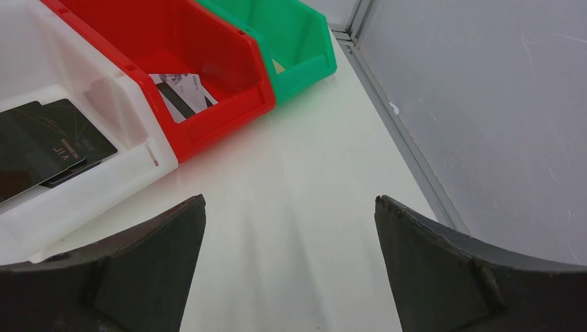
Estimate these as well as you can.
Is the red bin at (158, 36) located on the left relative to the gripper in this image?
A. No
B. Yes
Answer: B
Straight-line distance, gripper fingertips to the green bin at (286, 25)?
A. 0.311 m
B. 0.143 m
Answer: A
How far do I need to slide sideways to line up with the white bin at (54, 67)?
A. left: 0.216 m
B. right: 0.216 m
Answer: A
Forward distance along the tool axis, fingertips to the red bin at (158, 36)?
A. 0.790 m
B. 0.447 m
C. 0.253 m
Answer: C
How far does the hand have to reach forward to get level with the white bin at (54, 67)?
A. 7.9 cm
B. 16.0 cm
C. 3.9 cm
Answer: B
